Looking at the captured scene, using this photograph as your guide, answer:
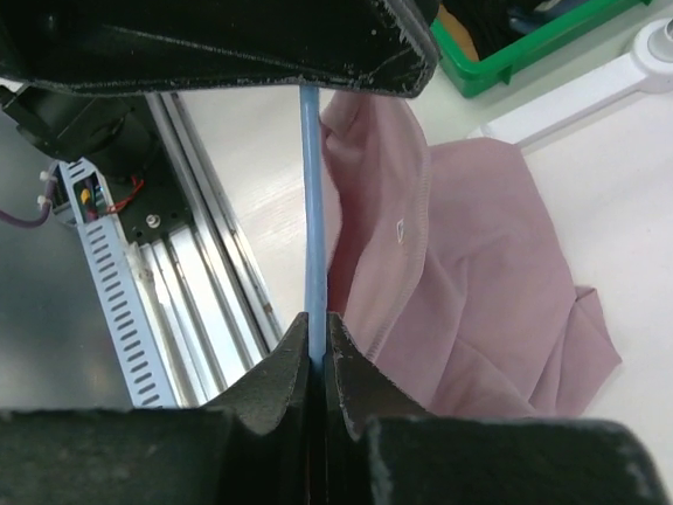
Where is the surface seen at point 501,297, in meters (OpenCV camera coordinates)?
(0.130, 0.035, 0.359)

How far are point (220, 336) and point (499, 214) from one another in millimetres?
266

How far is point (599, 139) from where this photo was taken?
1.343 feet

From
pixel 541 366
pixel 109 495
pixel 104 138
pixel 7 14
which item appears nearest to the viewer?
pixel 109 495

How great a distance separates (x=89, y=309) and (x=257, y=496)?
46.8cm

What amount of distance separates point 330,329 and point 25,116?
333mm

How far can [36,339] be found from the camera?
17.46 inches

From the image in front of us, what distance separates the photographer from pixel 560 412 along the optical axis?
1.123ft

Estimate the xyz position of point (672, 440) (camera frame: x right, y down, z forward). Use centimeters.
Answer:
(25.1, 14.0, 33.9)

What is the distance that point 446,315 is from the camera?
13.71 inches

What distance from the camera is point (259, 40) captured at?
0.281ft

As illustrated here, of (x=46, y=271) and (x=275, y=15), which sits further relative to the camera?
(x=46, y=271)

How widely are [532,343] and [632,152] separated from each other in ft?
0.657

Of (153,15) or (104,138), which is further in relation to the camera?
(104,138)

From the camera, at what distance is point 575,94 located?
0.404 m

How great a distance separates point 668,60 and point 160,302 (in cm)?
49.8

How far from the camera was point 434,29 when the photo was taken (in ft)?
1.305

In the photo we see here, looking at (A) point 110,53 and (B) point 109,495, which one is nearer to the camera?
(B) point 109,495

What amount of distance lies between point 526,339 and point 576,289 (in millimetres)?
71

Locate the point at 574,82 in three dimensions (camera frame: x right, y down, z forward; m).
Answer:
(0.211, -0.151, 0.407)

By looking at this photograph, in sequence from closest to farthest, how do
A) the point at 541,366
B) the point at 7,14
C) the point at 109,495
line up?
1. the point at 109,495
2. the point at 7,14
3. the point at 541,366

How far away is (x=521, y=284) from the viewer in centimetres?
35.6

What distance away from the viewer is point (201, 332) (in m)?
0.424
